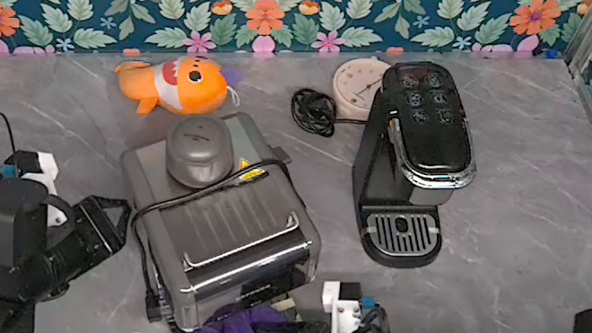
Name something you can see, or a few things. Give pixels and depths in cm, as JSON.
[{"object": "round beige coaster", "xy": [356, 83], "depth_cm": 115.4}, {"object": "espresso machine black cord", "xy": [286, 176], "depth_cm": 76.1}, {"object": "grey water tank lid", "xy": [199, 147], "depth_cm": 70.5}, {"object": "black capsule coffee machine", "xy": [413, 143], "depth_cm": 82.0}, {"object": "orange plush fish toy", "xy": [189, 85], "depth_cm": 106.9}]
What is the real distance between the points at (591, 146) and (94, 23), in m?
0.888
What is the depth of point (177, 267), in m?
0.671
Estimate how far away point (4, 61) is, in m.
1.238
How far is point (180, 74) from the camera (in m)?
1.073
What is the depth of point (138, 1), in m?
1.174
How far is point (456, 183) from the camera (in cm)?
80.4
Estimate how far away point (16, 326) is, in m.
0.553
